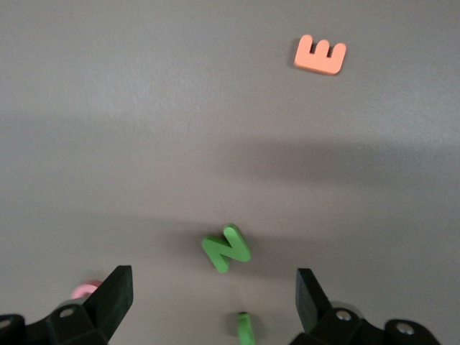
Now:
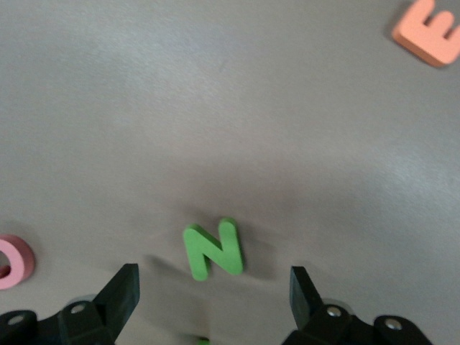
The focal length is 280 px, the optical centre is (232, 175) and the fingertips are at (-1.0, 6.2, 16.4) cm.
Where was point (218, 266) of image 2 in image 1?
[233, 259]
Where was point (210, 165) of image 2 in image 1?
[203, 193]
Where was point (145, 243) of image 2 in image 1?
[178, 258]
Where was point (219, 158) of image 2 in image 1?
[207, 186]
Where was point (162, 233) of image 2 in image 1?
[186, 248]
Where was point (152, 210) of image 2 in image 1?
[175, 234]
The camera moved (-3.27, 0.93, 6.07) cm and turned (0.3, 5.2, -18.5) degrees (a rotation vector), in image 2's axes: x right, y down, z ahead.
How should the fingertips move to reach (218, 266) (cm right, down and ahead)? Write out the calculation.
Same point in image 1: (233, 259)
Lens distortion: small
Corrected for the turn = (233, 259) rotated by (-0.3, -5.2, 18.5) degrees = (181, 253)
Shift in x = 181 − 218 = -37 px
Pixels from centre = 181 − 232 = -51 px
Depth = (focal length × move right − pixels from centre × move ahead) ÷ shift = (280 × (-3.27) − (-51) × 6.07) ÷ (-37) = (-915.6 − (-309.57)) ÷ (-37) = -606.03 ÷ (-37) = 16.4 cm
Right of the camera = (x − centre x) × depth ÷ focal length = (218 − 232) × 16.4 ÷ 280 = -0.8 cm
Down from the camera = (y − centre y) × depth ÷ focal length = (266 − 175) × 16.4 ÷ 280 = 5.3 cm
From the fingertips = (right, down, depth) − fingertips = (-0.8, 5.3, 16.4) − (-1.0, 6.2, 16.4) = (0.2, -0.9, 0.0) cm
Between the fingers? yes
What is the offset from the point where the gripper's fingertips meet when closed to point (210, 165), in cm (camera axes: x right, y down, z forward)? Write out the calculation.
Same point in image 1: (203, 193)
Lens distortion: small
Corrected for the turn = (203, 193) rotated by (-0.3, -5.2, 18.5) degrees = (173, 180)
Shift in x = 173 − 210 = -37 px
Pixels from centre = 173 − 232 = -59 px
Depth = (focal length × move right − pixels from centre × move ahead) ÷ shift = (280 × (-3.27) − (-59) × 6.07) ÷ (-37) = (-915.6 − (-358.13)) ÷ (-37) = -557.47 ÷ (-37) = 15.1 cm
Right of the camera = (x − centre x) × depth ÷ focal length = (210 − 232) × 15.1 ÷ 280 = -1.2 cm
Down from the camera = (y − centre y) × depth ÷ focal length = (165 − 175) × 15.1 ÷ 280 = -0.5 cm
From the fingertips = (right, down, depth) − fingertips = (-1.2, -0.5, 15.1) − (-1.0, 6.2, 16.4) = (-0.2, -6.7, -1.3) cm
Between the fingers? no
